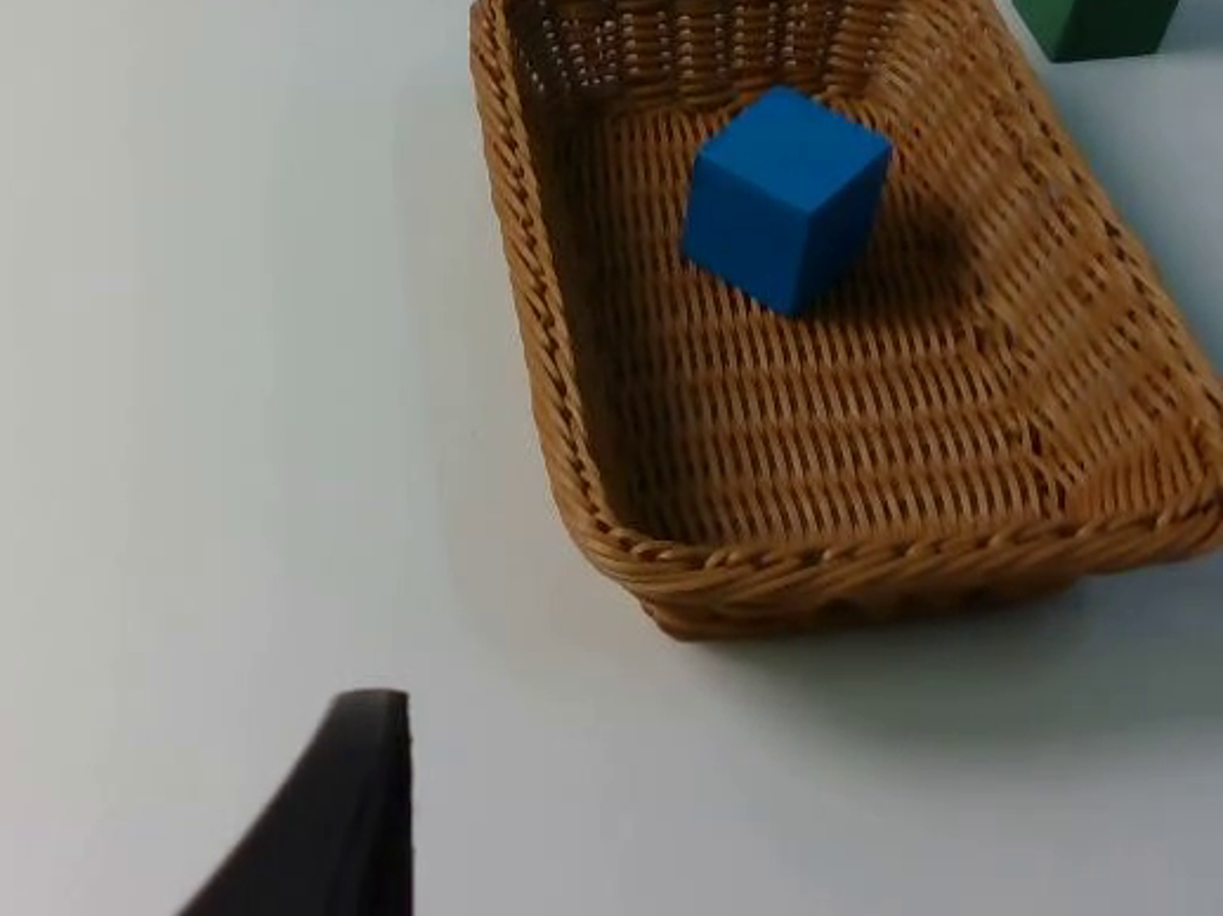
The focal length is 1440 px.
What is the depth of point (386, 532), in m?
0.484
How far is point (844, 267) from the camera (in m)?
0.540
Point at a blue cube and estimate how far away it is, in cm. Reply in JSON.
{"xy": [785, 194], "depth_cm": 49.7}
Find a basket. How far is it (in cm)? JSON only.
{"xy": [990, 421], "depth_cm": 49.8}
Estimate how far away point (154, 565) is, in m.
0.477
